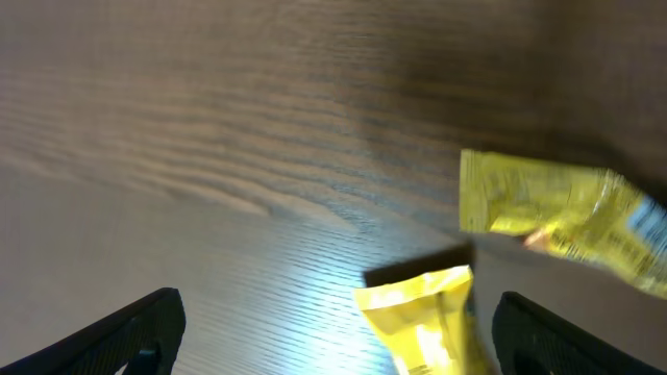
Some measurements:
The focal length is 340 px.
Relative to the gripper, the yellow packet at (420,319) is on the right.
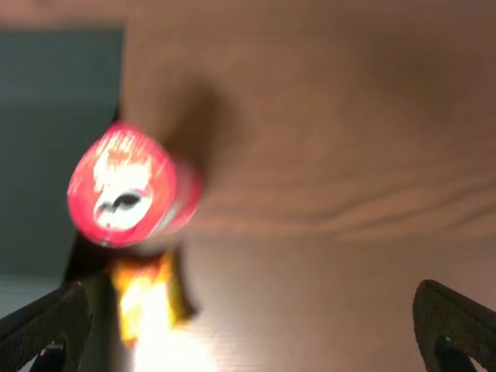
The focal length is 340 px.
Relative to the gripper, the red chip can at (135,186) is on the left.
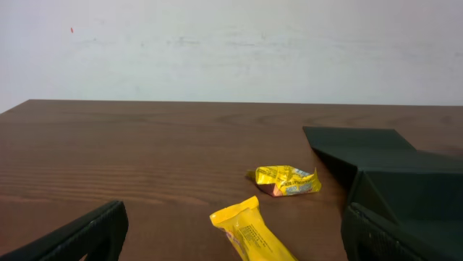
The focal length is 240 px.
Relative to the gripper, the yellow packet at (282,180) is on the right.
